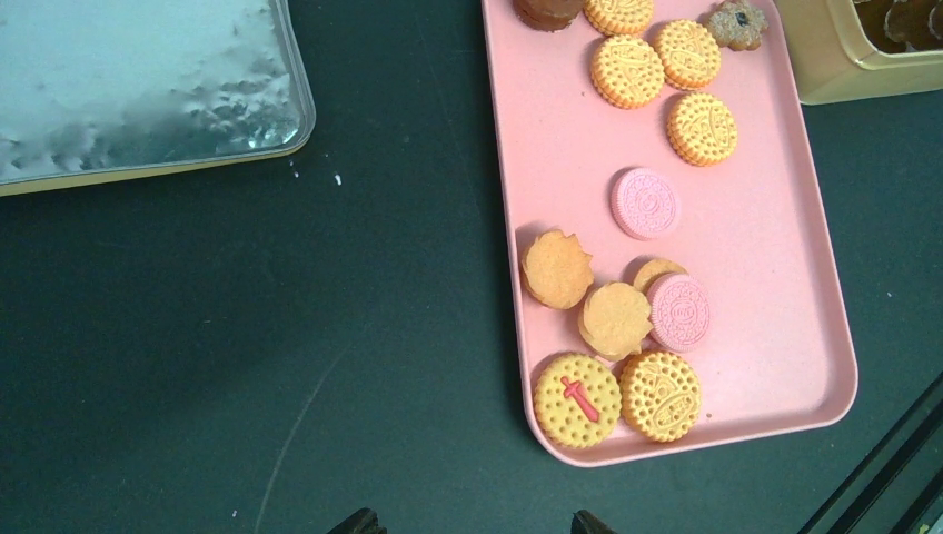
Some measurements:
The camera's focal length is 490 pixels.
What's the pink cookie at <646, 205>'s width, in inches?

I'd estimate 1.7 inches.

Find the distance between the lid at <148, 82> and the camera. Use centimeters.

I'd estimate 23.0 centimeters.

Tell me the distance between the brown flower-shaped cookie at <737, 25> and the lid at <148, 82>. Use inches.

The distance is about 14.1 inches.

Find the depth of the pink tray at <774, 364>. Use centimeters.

29.5 centimeters, roughly.

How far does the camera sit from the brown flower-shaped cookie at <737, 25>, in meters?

Approximately 0.326 meters.

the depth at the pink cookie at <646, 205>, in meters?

I'd say 0.285 meters.

